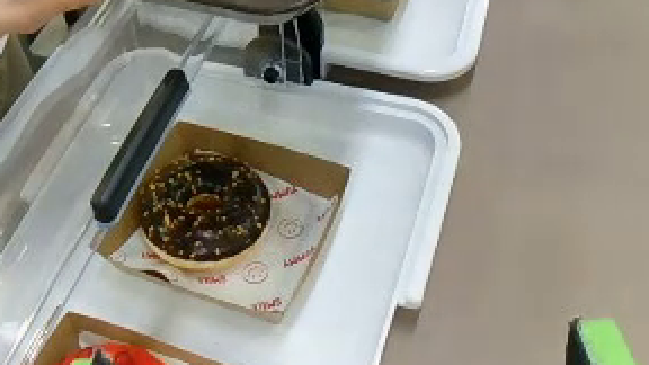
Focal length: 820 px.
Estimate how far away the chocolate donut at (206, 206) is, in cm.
60.2
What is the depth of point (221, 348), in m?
0.52
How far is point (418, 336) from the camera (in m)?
0.52
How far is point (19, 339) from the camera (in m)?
0.36
